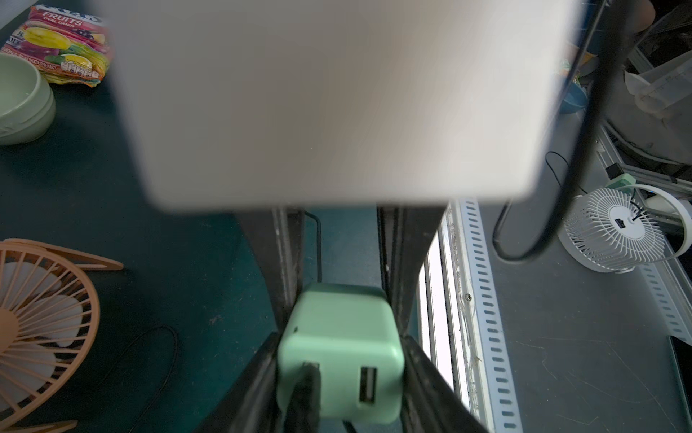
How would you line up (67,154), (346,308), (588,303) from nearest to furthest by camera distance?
(346,308) → (67,154) → (588,303)

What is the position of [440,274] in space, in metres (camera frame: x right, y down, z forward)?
(0.147, 0.090, 0.365)

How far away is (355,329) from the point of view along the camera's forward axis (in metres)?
0.08

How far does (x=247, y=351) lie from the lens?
273 mm

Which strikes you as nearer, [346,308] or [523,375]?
[346,308]

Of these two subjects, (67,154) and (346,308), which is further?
(67,154)

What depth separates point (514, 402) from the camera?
1.016 feet

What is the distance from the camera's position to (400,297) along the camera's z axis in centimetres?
9.9

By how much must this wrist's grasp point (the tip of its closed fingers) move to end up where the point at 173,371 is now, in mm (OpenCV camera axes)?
(-176, 106, 157)

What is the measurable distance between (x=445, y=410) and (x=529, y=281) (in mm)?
436

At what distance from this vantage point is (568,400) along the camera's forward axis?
1.075ft

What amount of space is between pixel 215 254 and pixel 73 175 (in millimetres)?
206

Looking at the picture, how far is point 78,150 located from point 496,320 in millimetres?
619

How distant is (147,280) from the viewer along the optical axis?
28.1 cm

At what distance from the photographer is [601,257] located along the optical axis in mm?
406

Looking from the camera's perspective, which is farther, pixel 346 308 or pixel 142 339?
pixel 142 339

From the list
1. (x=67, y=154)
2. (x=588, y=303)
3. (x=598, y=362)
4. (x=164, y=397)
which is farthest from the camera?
(x=588, y=303)

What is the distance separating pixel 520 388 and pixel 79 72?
2.384 feet

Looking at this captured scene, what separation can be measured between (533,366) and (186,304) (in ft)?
1.51

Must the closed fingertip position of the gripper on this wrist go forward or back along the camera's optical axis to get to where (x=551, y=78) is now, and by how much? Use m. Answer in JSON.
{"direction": "back", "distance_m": 0.051}

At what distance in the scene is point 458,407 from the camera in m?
0.06

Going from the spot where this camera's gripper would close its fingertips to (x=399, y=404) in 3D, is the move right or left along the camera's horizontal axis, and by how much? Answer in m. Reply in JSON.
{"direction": "right", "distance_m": 0.019}

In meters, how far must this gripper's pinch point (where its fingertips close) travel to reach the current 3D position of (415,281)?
0.04

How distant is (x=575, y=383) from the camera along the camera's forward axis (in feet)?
1.11

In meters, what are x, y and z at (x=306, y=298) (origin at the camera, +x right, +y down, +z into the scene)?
(-0.014, 0.033, 0.097)

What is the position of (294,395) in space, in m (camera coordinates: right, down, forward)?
(-0.014, 0.049, 0.069)

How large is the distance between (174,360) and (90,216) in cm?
19.5
